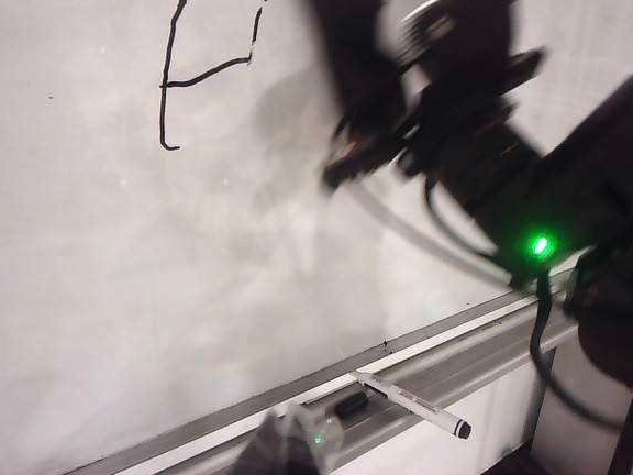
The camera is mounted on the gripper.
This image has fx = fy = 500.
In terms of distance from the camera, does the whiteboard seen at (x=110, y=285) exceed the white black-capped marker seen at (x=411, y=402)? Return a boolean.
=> false
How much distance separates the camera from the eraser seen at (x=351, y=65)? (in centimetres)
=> 32.4 centimetres
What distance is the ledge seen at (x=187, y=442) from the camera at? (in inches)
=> 16.2 inches
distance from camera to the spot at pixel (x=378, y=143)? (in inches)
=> 11.7 inches
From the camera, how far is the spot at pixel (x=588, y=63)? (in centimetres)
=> 54.2 centimetres
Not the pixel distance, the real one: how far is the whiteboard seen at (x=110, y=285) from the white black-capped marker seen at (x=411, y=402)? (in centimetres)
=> 29.0 centimetres
